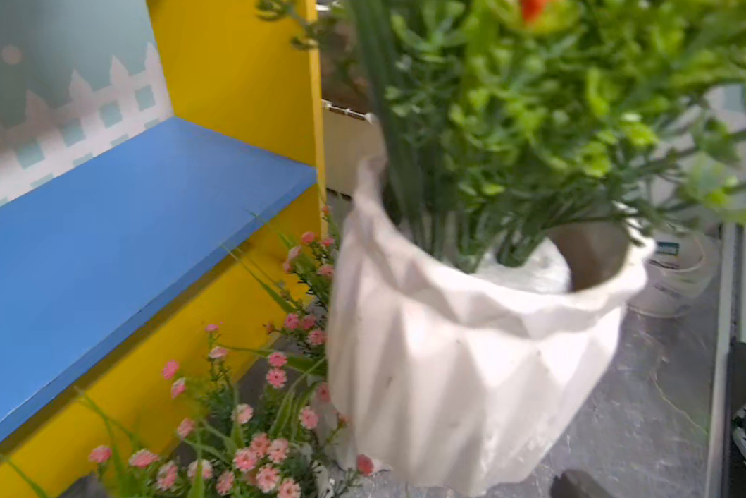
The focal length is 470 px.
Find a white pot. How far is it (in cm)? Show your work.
Location: (465, 363)
Opposite edges: (331, 305), (598, 378)
Span in pixels = √((598 − 331)² + (378 − 305)²) = 277 px
Actual span ≈ 7.6 cm
Depth = focal length × actual span ÷ span in pixels = 470 × 7.6 ÷ 277 = 12.9 cm
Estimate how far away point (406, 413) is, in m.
0.131
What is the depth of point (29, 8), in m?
0.551
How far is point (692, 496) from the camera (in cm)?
34.5
